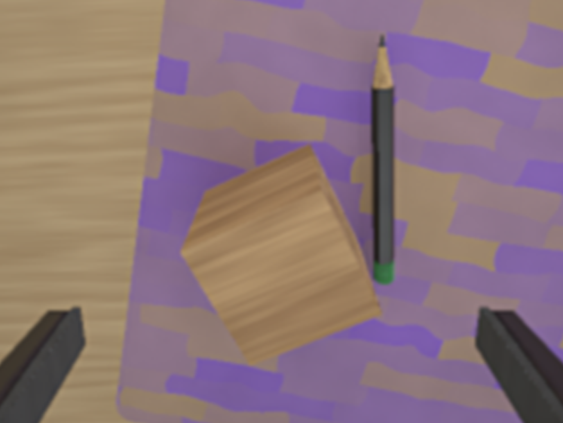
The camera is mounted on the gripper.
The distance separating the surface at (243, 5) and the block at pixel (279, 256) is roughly ninety-three millimetres.
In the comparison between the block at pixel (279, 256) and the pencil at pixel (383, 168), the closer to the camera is the block.
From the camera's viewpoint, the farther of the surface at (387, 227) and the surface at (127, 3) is the surface at (387, 227).
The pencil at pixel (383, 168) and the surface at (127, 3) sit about one hundred nineteen millimetres from each other.
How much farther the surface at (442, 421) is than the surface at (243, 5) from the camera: ninety millimetres.
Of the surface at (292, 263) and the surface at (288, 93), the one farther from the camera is the surface at (288, 93).
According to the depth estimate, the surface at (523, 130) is one hundred seventy-nine millimetres from the camera.
